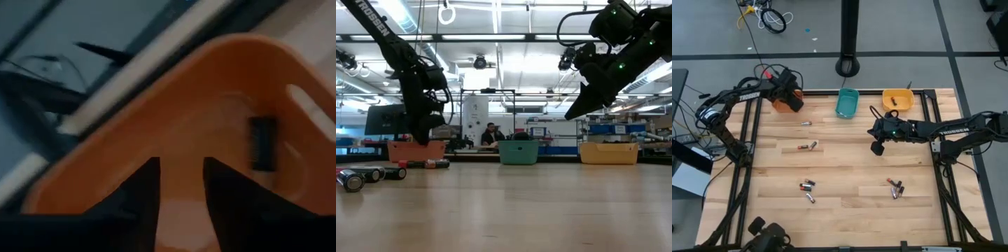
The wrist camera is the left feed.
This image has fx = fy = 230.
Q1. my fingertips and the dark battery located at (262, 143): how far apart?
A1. 5.6 cm

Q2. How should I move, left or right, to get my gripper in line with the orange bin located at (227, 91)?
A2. right

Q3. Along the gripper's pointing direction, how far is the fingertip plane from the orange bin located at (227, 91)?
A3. 4.5 cm

